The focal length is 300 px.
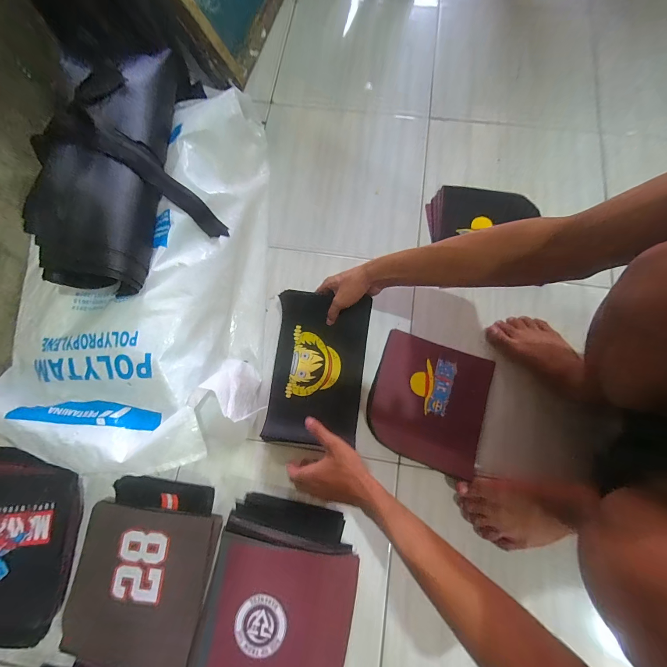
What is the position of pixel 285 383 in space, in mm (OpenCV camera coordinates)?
(-92, 95, 566)

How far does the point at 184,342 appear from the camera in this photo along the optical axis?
19.30 inches

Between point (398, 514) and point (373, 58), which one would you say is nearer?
point (398, 514)

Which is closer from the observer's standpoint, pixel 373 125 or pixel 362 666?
pixel 362 666

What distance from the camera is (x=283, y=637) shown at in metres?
0.452

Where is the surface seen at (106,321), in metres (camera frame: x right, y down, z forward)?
(-0.367, -0.020, 0.484)

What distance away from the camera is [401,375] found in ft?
1.886

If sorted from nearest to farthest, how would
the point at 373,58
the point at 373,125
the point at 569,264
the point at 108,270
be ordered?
the point at 569,264, the point at 108,270, the point at 373,125, the point at 373,58

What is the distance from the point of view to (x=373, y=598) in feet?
1.625

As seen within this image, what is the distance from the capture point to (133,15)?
1.831 feet

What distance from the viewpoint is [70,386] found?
0.496 metres

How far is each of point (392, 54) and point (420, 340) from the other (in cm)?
102.8

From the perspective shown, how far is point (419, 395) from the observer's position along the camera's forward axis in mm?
565

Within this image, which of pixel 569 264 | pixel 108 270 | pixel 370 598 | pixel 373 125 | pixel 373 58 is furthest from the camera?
pixel 373 58

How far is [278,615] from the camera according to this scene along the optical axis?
1.502ft

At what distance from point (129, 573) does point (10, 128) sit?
805 mm

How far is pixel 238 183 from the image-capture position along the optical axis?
2.002ft

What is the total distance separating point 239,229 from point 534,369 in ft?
2.053

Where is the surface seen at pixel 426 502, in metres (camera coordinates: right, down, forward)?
(0.216, 0.394, 0.695)

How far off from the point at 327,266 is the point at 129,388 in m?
0.436

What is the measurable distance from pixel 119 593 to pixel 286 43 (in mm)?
1423

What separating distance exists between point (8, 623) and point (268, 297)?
0.673 metres

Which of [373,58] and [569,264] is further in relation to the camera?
[373,58]
